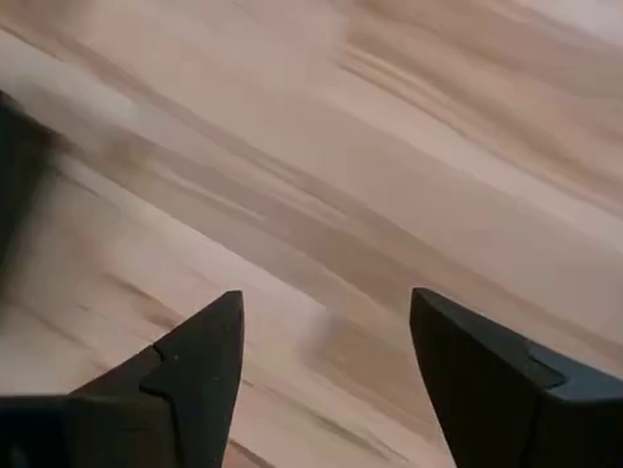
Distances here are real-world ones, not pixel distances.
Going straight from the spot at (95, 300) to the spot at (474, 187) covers eight inches.
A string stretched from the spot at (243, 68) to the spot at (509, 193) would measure six inches.
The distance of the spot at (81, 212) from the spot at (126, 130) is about two inches.
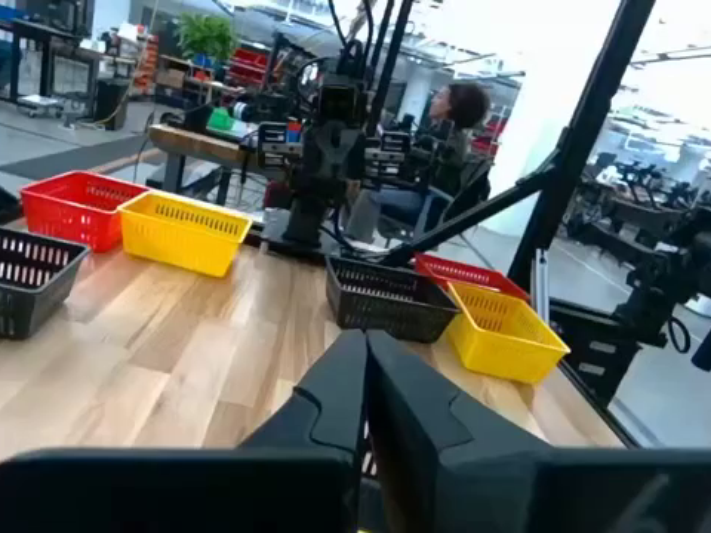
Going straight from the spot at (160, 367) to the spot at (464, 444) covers fifteen inches.
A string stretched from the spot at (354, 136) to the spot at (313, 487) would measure twenty-four inches.
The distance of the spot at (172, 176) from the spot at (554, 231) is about fifty-nine inches.
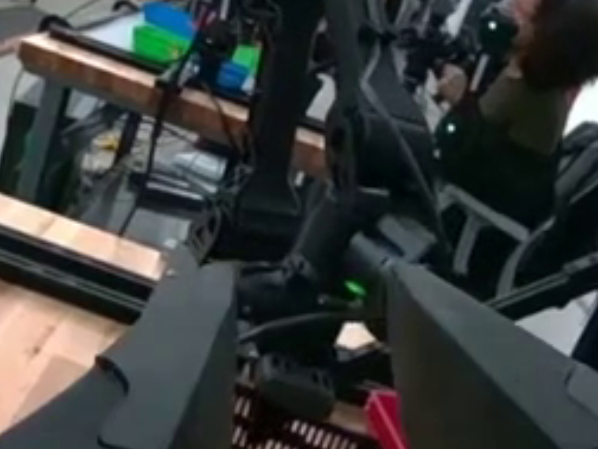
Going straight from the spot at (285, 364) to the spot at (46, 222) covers fifteen inches.
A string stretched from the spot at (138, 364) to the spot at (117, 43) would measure seventy-seven inches.
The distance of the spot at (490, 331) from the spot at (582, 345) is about twenty-eight inches.
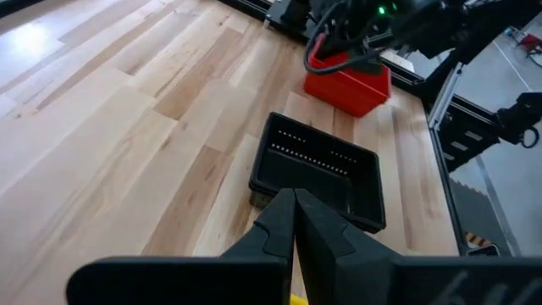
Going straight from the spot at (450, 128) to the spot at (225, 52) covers twenty-three inches.
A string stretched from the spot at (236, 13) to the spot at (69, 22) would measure thirteen inches.
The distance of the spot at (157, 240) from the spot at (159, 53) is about twelve inches.
